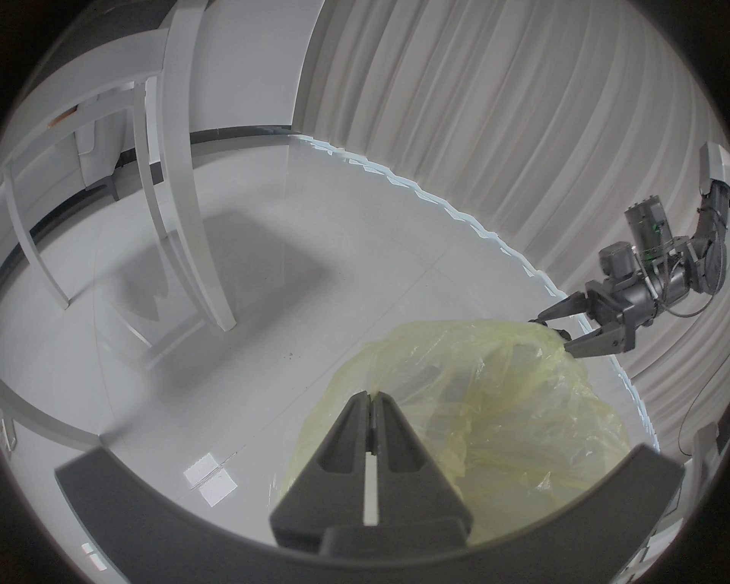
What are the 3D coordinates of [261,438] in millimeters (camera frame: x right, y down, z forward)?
(-145, 201, 215)

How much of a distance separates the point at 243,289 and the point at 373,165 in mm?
1270

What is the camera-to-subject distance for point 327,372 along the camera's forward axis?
309 millimetres

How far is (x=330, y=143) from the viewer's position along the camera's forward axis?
128.7 centimetres

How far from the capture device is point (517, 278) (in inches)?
31.21

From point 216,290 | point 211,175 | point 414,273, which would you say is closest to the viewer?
point 216,290

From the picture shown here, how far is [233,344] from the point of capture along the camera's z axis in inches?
11.30

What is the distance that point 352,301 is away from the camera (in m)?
0.423

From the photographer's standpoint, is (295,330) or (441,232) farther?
(441,232)

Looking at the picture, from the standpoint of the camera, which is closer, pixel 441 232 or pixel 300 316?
pixel 300 316

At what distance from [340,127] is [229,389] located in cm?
166.1

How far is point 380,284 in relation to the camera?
48.1 centimetres

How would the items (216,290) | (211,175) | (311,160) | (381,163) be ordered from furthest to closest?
(381,163), (311,160), (211,175), (216,290)

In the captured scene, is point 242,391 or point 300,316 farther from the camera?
point 300,316

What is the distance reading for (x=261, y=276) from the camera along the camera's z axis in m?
0.394

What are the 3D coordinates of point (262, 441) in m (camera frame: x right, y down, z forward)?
(-0.142, 0.206, 0.213)

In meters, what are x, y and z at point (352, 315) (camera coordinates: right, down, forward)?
(-0.026, 0.045, 0.399)

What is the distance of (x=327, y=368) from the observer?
1.031 feet

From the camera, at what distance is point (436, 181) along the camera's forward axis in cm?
104.5

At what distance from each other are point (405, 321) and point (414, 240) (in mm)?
366

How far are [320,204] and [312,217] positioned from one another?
10.5cm

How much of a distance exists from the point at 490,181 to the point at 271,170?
1.151 metres

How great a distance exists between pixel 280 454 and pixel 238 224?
551 millimetres
